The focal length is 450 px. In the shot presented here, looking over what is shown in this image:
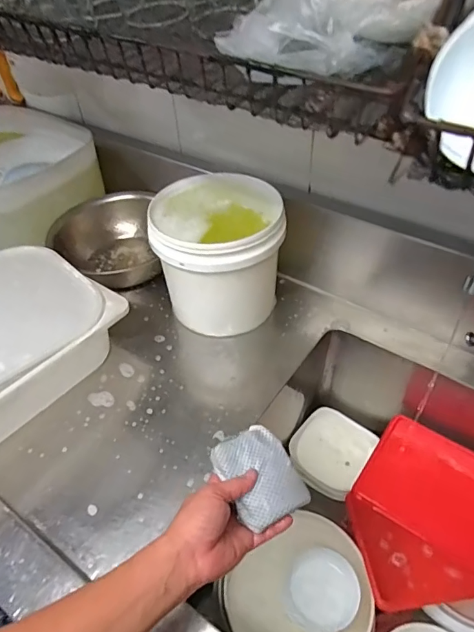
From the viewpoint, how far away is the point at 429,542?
71.2 cm

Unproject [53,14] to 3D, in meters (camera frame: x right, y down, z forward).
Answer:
(-0.259, -0.425, 0.640)

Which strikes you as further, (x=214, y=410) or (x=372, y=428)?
(x=372, y=428)

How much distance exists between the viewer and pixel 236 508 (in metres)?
0.510

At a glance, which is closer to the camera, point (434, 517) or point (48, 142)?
point (434, 517)

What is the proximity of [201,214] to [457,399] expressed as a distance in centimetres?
55.0

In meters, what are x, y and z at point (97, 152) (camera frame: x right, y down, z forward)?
(-0.305, -0.356, 0.990)

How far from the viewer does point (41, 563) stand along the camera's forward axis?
1.731 ft

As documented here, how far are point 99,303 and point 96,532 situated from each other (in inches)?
13.15

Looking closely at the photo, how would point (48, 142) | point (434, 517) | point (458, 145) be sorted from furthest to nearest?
point (48, 142) > point (434, 517) > point (458, 145)

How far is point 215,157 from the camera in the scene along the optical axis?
44.81 inches

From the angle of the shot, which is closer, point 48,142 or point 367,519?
point 367,519

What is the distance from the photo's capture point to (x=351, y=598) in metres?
0.655

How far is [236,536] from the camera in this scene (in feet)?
1.584

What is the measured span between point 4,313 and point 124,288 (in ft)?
0.739

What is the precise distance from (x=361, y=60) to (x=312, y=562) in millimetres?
668

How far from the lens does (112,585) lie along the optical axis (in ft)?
1.309

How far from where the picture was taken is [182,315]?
794mm

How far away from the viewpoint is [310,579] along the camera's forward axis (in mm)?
681

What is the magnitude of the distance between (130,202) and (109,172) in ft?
0.321

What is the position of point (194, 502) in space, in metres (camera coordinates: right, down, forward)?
(-0.044, 0.190, 0.463)

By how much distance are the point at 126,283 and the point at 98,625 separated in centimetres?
58.0

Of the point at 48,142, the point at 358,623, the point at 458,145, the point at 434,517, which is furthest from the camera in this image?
the point at 48,142
